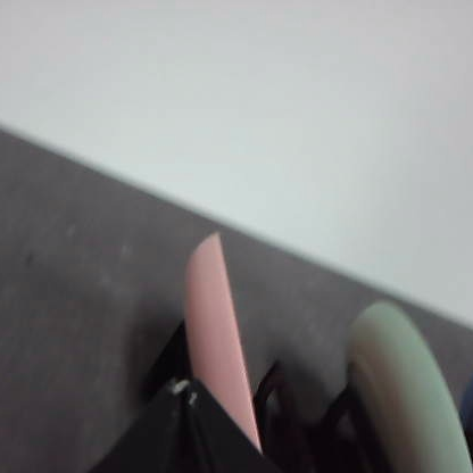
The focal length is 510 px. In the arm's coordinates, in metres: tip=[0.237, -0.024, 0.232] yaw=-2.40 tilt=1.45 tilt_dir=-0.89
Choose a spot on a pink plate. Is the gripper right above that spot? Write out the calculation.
Pink plate: at (220, 334)
Spot straight below the gripper: below the image
Gap right in the image ≈ 0.047 m
Gap up in the image ≈ 0.125 m
Image right, in the arm's axes = (cos(yaw), sin(yaw)) = (cos(-2.40), sin(-2.40)) = (-0.737, -0.675)
Image up, in the arm's axes = (-sin(yaw), cos(yaw)) = (0.675, -0.737)
Move = gap right * image right + gap up * image up = 0.047 * (-0.737, -0.675) + 0.125 * (0.675, -0.737) = (0.050, -0.124) m
Target = tip + move = (0.237, -0.024) + (0.050, -0.124) = (0.287, -0.148) m
Length of the move = sqrt(0.050^2 + (-0.124)^2) = 0.134 m
Lined up (within 0.02 m)? 0.134 >= 0.02, so no
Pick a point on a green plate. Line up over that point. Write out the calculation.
Green plate: at (414, 422)
Spot straight below the gripper: below the image
Gap right in the image ≈ 0.188 m
Gap up in the image ≈ 0.138 m
Image right, in the arm's axes = (cos(yaw), sin(yaw)) = (cos(-2.40), sin(-2.40)) = (-0.737, -0.675)
Image up, in the arm's axes = (-sin(yaw), cos(yaw)) = (0.675, -0.737)
Move = gap right * image right + gap up * image up = 0.188 * (-0.737, -0.675) + 0.138 * (0.675, -0.737) = (-0.045, -0.229) m
Target = tip + move = (0.237, -0.024) + (-0.045, -0.229) = (0.192, -0.253) m
Length of the move = sqrt((-0.045)^2 + (-0.229)^2) = 0.233 m
Lined up already (within 0.02 m)? 0.233 >= 0.02, so no
